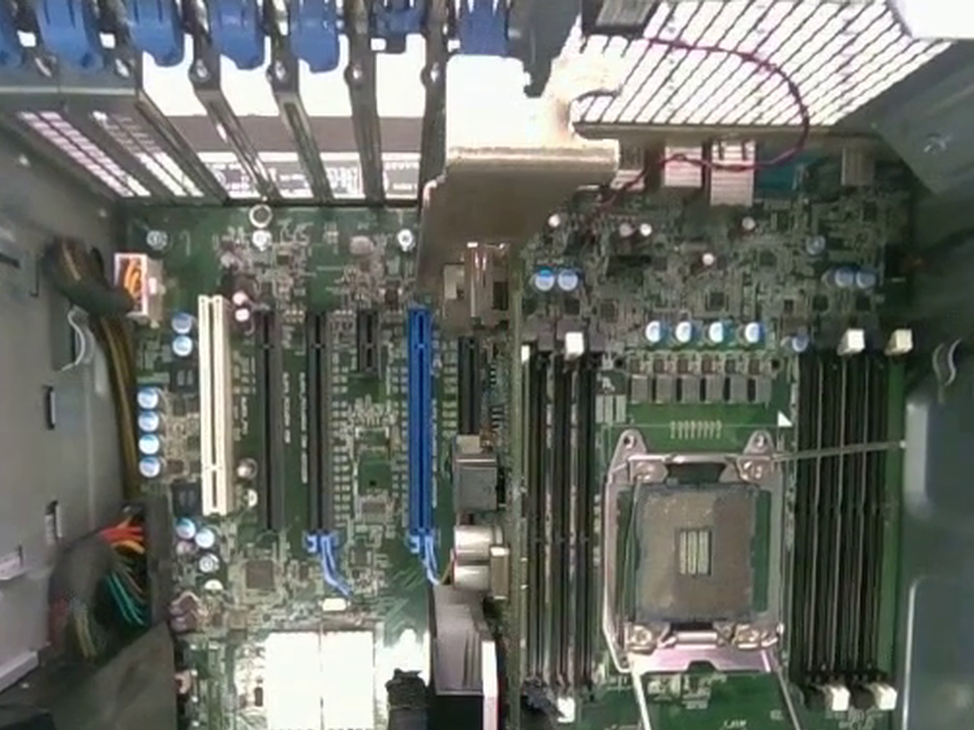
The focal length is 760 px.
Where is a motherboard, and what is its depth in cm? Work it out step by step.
Position in the image: (629, 435)
Edges: (148, 481), (898, 492)
Size in the image = √((898 − 148)² + (492 − 481)²) = 750 px
True size ≈ 31.4 cm
Distance from the camera = focal length × true size / size in the image = 760 × 31.4 / 750 = 31.8 cm
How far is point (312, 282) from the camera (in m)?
0.307
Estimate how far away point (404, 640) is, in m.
0.317
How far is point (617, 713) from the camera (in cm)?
32.2
